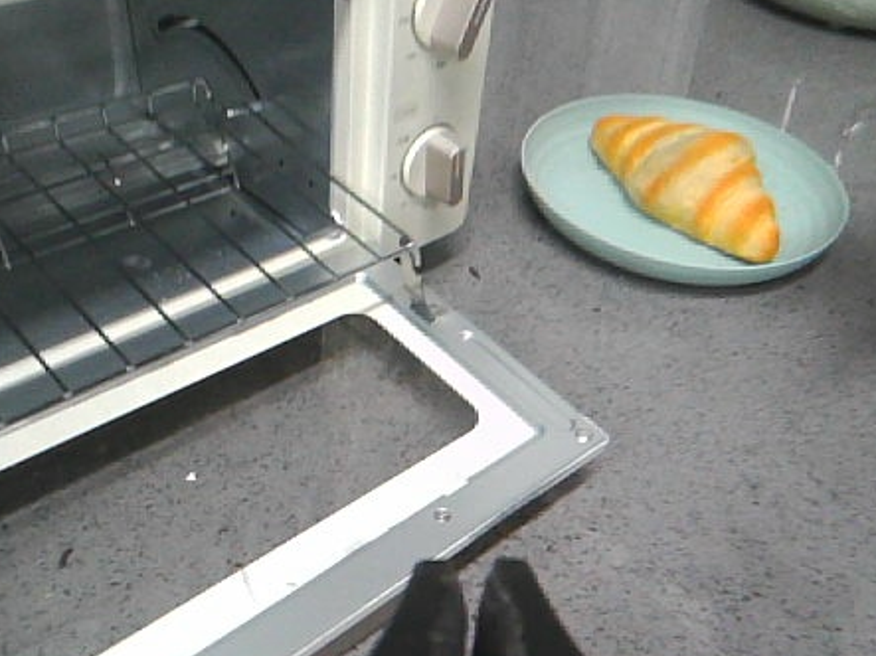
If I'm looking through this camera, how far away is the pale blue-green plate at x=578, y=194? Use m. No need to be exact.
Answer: 0.60 m
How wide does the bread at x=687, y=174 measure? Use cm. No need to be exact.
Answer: 7 cm
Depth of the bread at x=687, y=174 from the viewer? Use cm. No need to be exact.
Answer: 57 cm
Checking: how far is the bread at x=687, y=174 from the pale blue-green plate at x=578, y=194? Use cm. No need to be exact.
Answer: 7 cm
